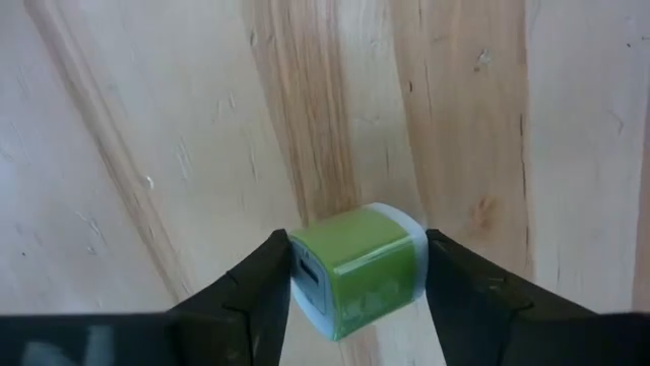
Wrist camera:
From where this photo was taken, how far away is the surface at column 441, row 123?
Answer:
4.6 inches
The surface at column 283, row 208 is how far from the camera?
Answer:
4.8 inches
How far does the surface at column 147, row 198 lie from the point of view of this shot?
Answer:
4.6 inches
